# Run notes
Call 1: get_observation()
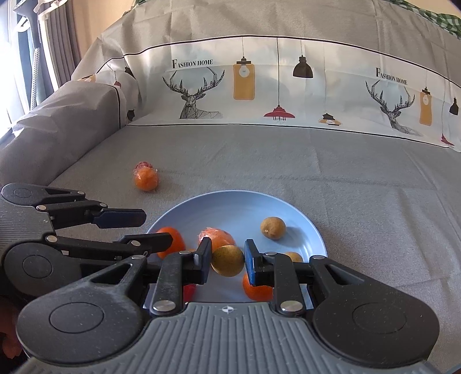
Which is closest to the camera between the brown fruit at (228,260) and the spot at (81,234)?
brown fruit at (228,260)
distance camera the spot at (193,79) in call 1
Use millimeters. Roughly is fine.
576
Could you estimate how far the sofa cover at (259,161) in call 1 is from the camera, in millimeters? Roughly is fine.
380
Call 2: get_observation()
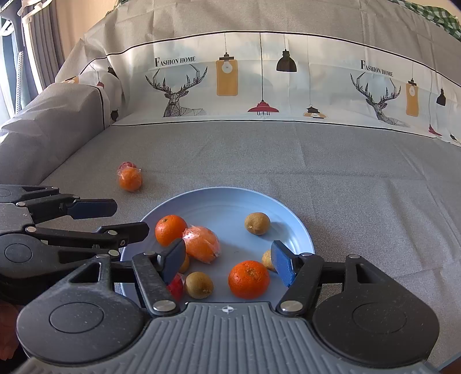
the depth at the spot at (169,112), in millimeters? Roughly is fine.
562
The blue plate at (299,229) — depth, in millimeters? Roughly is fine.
220
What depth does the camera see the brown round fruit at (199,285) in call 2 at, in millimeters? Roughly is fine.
181
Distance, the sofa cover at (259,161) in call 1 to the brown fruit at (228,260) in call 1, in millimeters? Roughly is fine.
278
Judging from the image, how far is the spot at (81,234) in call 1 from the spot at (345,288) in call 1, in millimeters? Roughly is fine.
332
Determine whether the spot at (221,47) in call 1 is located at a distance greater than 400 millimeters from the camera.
Yep
